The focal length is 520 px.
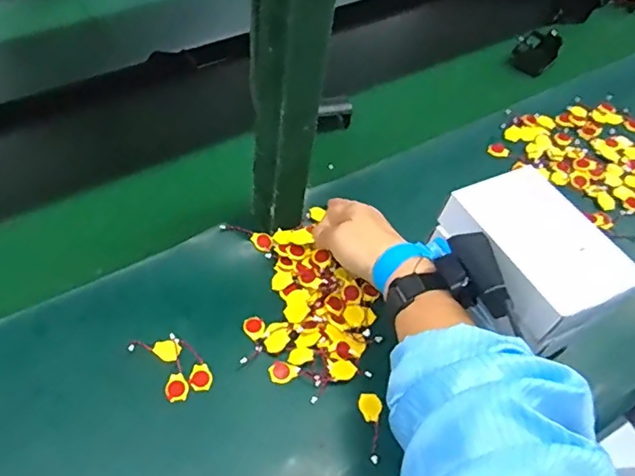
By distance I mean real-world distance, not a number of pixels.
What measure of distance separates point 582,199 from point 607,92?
24.8 centimetres

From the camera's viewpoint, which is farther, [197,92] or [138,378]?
[197,92]

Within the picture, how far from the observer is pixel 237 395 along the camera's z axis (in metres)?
0.461

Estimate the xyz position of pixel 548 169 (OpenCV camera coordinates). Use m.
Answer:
(0.286, -0.087, 0.707)

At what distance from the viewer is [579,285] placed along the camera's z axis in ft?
1.440

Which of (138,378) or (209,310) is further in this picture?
(209,310)

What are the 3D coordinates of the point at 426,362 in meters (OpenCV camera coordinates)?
(0.071, 0.083, 0.363)

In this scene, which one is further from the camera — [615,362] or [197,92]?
[197,92]

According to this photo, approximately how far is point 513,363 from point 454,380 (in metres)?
0.036

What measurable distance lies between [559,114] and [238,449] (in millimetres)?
625

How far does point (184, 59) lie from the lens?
2.524 ft

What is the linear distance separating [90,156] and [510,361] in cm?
57.7

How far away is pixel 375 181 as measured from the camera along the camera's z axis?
0.645m

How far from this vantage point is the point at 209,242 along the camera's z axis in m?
0.541

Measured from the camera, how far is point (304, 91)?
17.33 inches

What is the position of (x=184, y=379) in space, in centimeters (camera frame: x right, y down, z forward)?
(-12.0, 12.7, 45.5)

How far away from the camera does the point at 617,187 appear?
2.299 feet

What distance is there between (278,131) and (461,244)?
17.9cm

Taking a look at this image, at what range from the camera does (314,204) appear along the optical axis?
23.43 inches

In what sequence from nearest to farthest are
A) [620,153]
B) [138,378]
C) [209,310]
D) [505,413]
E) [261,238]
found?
1. [505,413]
2. [138,378]
3. [209,310]
4. [261,238]
5. [620,153]

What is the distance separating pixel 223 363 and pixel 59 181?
0.359 m

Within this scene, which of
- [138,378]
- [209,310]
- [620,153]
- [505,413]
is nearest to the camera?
[505,413]

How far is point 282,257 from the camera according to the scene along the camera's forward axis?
0.540 m
